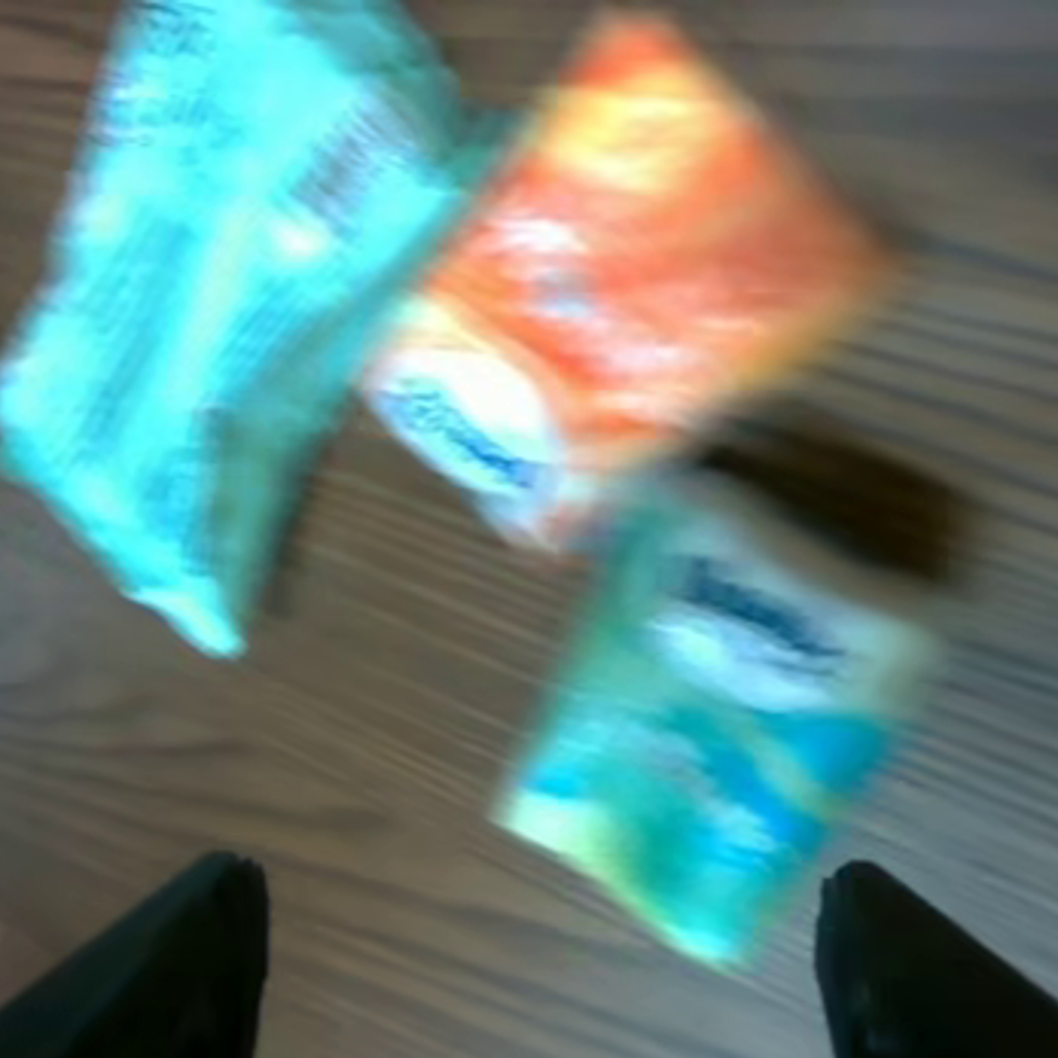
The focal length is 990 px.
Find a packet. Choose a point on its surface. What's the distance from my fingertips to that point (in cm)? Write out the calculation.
Where the fingertips would meet: pixel (547, 907), depth: about 9.5 cm
Packet: pixel (657, 263), depth: about 14.3 cm
Forward = object depth - fingertip depth = 14.3 - 9.5 = 4.8 cm
Right of the fingertips: about 1.6 cm
Down from the fingertips: about -7.5 cm
Total distance = sqrt(forward^2 + right^2 + down^2) = sqrt(4.8^2 + 1.6^2 + (-7.5)^2) = 9.0 cm
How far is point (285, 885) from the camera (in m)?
0.262
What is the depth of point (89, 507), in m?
0.204
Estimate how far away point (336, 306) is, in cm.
17.7
